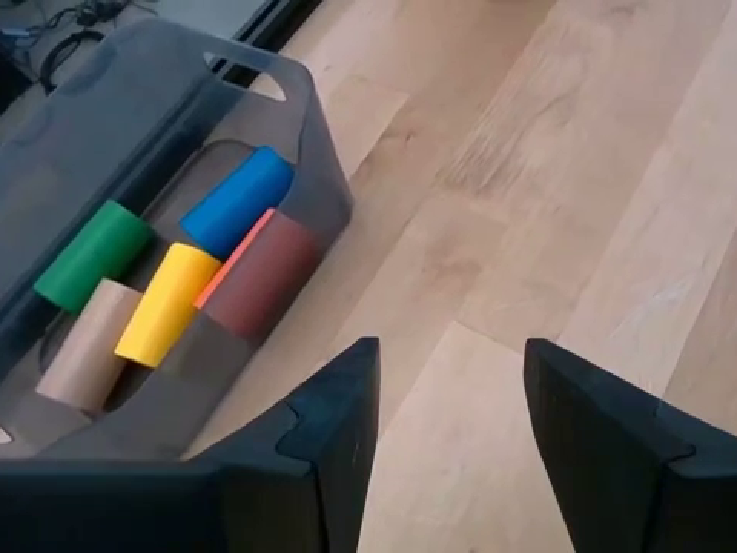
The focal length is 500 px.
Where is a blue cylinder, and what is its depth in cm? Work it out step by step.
Location: (221, 220)
Opposite edges: (197, 245), (283, 159)
Apparent span = sqrt((283 - 197)^2 + (245 - 159)^2) = 122 px
Physical span ≈ 6.2 cm
Depth = focal length * physical span / apparent span = 500 * 6.2 / 122 = 25.4 cm
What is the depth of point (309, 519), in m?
0.060
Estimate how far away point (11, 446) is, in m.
0.248
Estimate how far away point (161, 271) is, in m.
0.244
